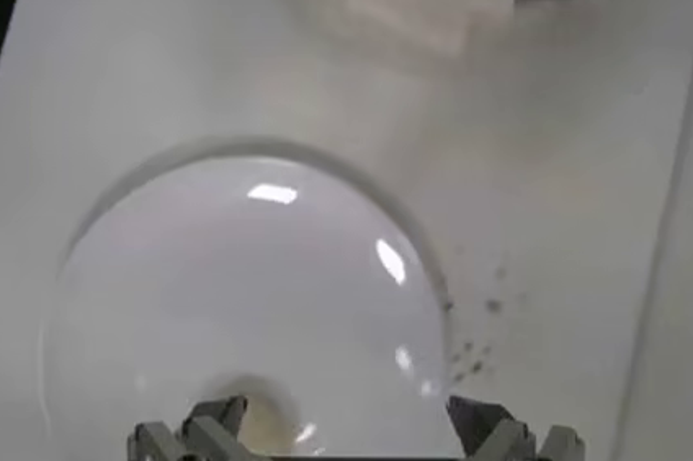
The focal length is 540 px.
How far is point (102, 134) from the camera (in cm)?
42.0
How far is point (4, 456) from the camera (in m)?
0.405
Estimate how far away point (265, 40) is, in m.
0.441
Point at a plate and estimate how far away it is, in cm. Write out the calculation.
Position in the image: (234, 286)
Edges: (47, 339), (432, 296)
Apparent size = sqrt((432 - 47)^2 + (339 - 296)^2) = 387 px
Physical size ≈ 30.0 cm
Depth = focal length * physical size / apparent size = 540 * 30.0 / 387 = 41.9 cm
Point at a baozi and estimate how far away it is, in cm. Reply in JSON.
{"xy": [259, 416], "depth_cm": 43.3}
